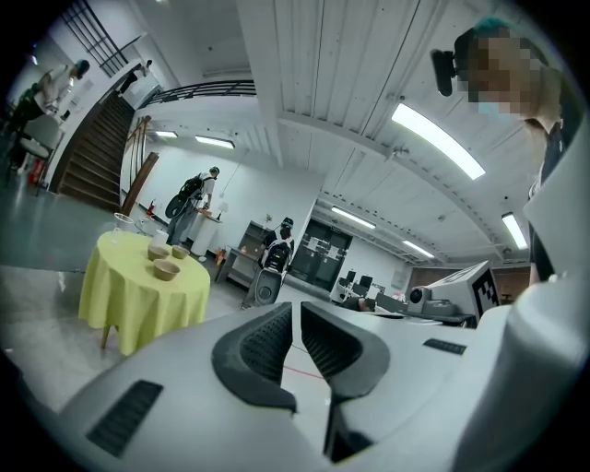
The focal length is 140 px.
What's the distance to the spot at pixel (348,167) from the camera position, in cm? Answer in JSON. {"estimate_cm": 235.1}
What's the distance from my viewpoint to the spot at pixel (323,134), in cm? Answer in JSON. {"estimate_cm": 167.2}
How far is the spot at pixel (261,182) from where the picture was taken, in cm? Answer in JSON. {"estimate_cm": 287.9}
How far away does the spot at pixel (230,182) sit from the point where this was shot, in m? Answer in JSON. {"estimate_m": 2.899}
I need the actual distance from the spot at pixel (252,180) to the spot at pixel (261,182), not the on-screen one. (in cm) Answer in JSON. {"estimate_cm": 22.4}
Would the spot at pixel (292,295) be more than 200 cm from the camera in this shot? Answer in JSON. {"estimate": true}
